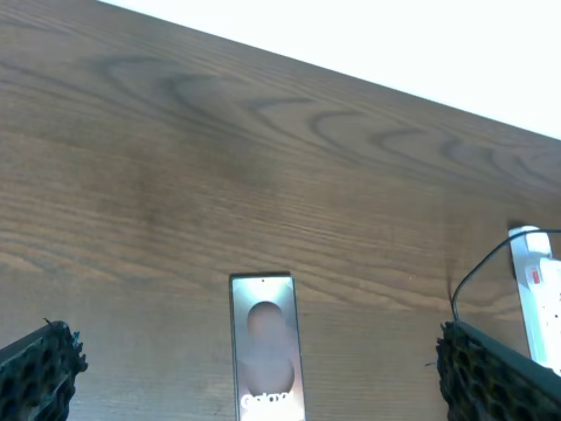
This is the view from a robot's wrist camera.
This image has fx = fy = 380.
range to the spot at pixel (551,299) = 58.4 centimetres
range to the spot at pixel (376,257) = 51.8 centimetres
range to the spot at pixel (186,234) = 42.4 centimetres
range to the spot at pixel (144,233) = 40.5 centimetres
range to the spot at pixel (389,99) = 62.0 centimetres
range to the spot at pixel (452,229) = 58.9 centimetres
